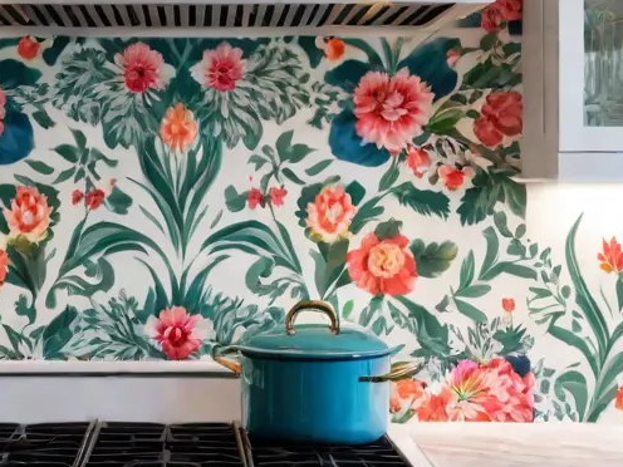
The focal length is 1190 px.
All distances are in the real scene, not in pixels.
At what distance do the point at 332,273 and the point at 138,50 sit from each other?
59cm

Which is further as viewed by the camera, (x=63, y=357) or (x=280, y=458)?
(x=63, y=357)

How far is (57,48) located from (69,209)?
0.32m

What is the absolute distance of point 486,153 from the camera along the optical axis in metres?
2.41

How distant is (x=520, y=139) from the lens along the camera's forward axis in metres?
2.39

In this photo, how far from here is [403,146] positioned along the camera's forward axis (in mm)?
2393

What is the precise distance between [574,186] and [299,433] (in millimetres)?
811

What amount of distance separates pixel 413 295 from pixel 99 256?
634mm

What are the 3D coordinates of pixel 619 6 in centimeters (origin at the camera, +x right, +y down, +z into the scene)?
(54, -40, 210)

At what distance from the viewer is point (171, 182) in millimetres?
2354

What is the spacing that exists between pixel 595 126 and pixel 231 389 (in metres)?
0.84

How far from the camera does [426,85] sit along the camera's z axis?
2390 millimetres

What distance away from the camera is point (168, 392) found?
2291 mm

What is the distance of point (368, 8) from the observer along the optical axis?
82.9 inches

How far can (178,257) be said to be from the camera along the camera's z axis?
237cm

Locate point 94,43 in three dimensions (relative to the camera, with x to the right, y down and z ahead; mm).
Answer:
(-429, -377, 2318)

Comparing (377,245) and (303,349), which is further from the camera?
(377,245)

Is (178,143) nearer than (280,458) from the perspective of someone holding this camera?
No

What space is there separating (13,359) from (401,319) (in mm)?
780

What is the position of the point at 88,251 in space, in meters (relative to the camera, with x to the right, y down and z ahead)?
(-0.45, 0.04, 2.35)

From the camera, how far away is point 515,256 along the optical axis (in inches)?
95.5
